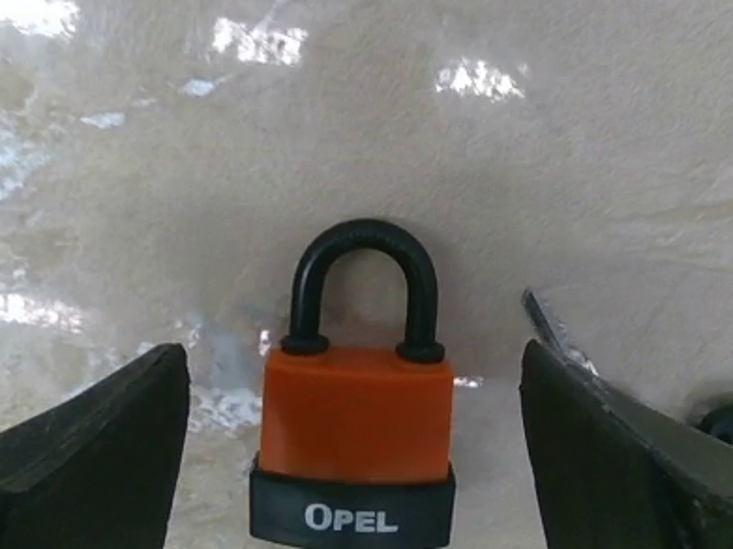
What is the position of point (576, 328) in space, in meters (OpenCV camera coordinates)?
(0.050, 0.013, 0.175)

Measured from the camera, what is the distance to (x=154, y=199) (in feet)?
0.546

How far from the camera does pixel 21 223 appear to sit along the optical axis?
0.168 meters

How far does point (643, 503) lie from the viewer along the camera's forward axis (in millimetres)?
85

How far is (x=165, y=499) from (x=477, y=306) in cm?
8.1

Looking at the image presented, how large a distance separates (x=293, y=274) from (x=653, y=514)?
10.5 centimetres

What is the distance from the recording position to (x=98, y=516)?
98mm

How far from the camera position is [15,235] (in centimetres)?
16.8

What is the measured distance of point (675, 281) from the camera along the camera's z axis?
17.2 centimetres

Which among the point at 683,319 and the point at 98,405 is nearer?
the point at 98,405

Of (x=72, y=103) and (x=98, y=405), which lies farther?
(x=72, y=103)

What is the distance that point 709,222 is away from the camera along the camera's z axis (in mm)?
168

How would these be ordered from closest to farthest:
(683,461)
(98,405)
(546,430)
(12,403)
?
(683,461) < (98,405) < (546,430) < (12,403)

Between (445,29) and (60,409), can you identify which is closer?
(60,409)

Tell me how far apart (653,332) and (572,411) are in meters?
0.073

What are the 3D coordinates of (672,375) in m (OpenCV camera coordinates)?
(0.074, 0.024, 0.178)

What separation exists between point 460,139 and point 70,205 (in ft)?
0.293

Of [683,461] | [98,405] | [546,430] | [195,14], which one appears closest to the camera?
[683,461]

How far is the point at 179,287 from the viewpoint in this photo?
172 mm

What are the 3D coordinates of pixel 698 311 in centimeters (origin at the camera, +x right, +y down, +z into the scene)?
(7.8, 0.9, 17.4)

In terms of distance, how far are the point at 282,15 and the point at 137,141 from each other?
42 mm

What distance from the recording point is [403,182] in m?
0.166

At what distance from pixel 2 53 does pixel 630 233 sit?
14.5 cm
